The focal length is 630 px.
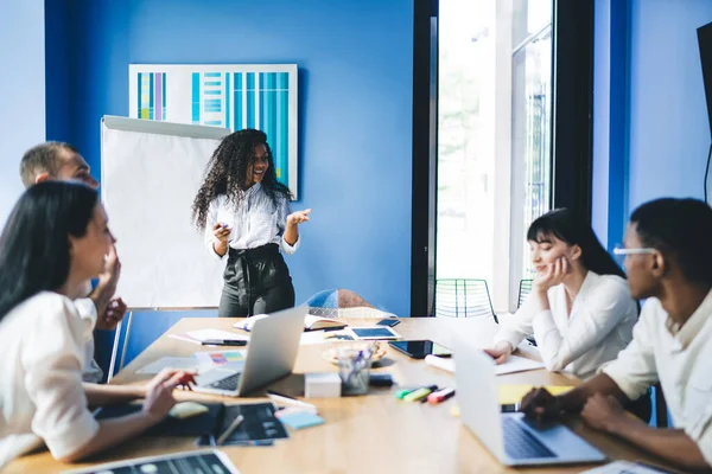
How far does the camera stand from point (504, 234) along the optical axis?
4.21m

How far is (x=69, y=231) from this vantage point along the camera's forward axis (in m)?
1.27

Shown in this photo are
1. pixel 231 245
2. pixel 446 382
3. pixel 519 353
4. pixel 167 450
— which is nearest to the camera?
pixel 167 450

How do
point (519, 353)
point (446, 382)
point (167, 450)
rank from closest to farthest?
point (167, 450) → point (446, 382) → point (519, 353)

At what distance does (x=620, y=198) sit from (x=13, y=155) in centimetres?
340

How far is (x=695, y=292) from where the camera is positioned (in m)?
1.39

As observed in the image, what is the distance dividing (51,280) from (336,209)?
8.60ft

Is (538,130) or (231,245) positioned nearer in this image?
(231,245)

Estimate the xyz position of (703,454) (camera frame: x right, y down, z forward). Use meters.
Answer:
(0.63, 0.40, 1.15)

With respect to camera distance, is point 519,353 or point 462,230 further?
point 462,230

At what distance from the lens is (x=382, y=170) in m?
3.81

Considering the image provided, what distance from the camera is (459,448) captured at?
128 centimetres

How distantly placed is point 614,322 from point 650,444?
79 centimetres

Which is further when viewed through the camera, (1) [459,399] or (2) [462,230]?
(2) [462,230]

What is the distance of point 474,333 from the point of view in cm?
249

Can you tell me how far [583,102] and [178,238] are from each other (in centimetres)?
256

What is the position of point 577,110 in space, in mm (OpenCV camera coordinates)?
(1373, -784, 3898)

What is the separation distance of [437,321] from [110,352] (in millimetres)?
2214

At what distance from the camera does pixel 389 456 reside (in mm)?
1244

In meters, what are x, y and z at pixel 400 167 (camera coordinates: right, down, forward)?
(0.27, -0.42, 3.82)

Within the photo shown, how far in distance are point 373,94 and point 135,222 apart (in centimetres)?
156

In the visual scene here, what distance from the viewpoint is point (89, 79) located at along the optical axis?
12.4ft

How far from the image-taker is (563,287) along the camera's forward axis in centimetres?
217
